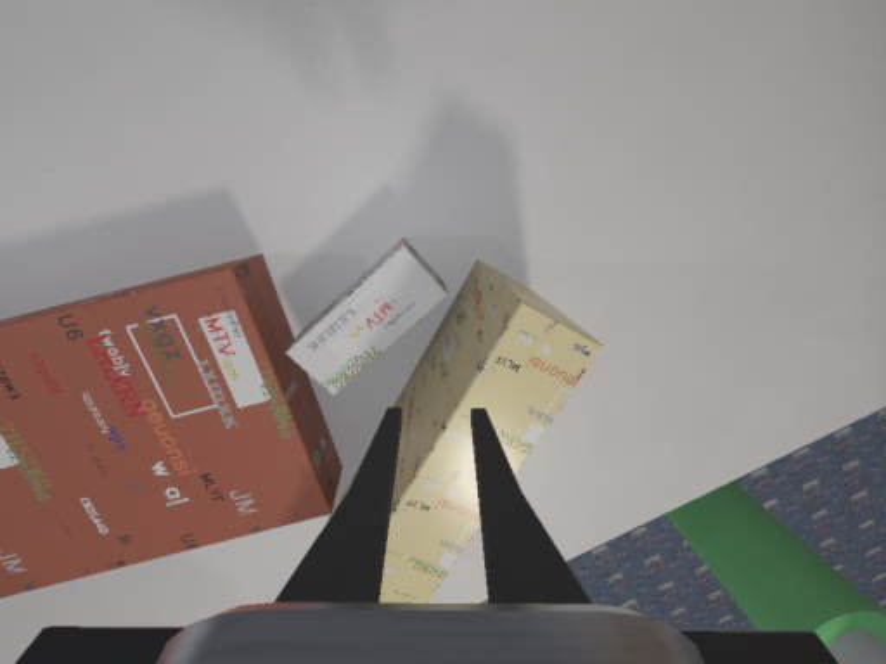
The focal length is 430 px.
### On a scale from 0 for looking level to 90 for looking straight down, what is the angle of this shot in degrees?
71

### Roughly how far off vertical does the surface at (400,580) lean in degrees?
90

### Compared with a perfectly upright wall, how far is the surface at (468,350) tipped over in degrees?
0

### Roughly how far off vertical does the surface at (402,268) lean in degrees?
90

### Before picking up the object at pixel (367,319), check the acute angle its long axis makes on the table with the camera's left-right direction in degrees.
41

